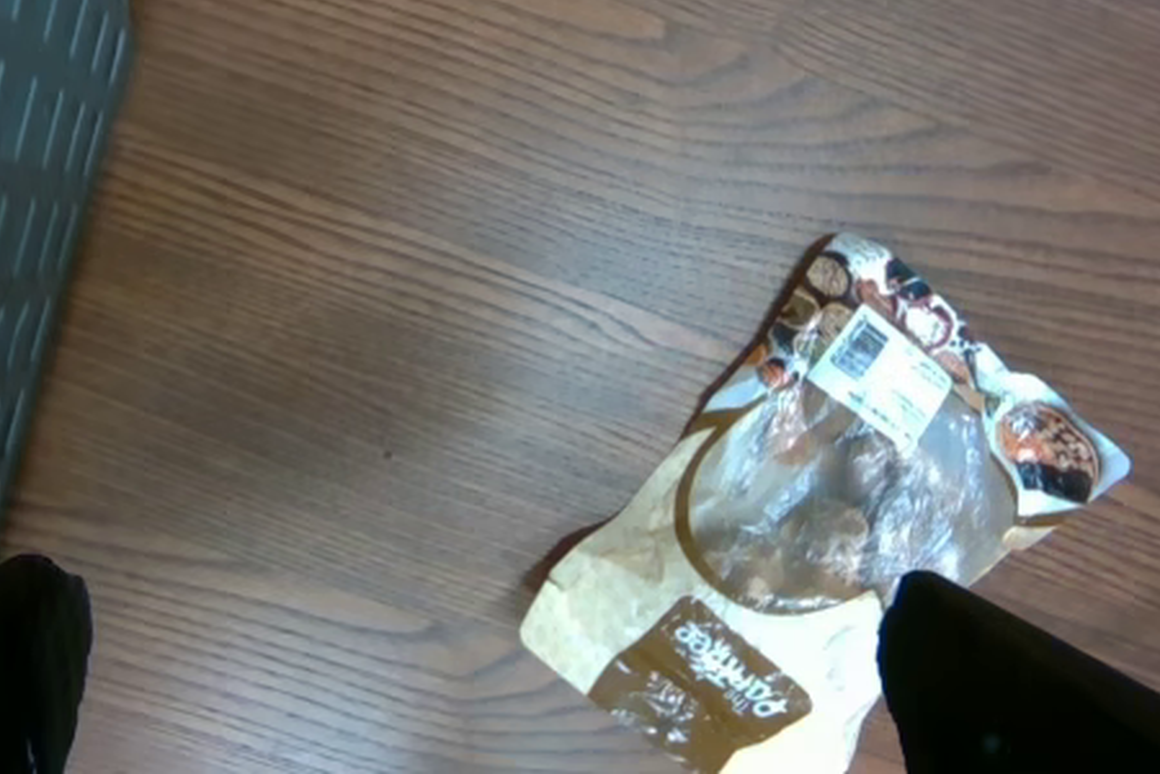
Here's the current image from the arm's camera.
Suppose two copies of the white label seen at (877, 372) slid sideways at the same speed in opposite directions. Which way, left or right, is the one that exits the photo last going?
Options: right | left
left
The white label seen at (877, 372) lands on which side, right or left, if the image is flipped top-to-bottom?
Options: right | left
right
